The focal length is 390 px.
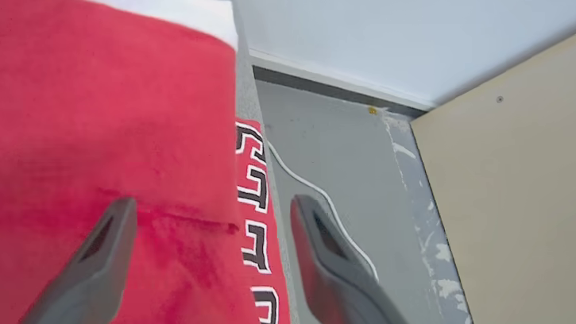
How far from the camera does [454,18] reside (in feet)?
2.251

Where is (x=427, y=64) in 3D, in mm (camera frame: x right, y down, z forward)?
(253, -179, 783)

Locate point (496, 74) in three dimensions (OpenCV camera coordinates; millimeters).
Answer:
(407, -171, 847)

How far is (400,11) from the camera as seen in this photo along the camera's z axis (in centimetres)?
65.4

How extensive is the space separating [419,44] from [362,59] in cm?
9.5

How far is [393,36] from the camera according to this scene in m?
0.701

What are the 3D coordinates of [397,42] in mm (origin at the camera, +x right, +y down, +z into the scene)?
(183, -203, 717)

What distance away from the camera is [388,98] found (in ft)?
2.858

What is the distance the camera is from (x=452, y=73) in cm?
82.3

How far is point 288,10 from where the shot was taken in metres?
0.616

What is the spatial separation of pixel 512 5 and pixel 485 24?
0.045m

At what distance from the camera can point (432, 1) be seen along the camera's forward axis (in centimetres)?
64.4

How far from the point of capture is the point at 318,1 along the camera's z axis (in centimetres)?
60.9

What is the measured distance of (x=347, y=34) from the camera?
2.232ft
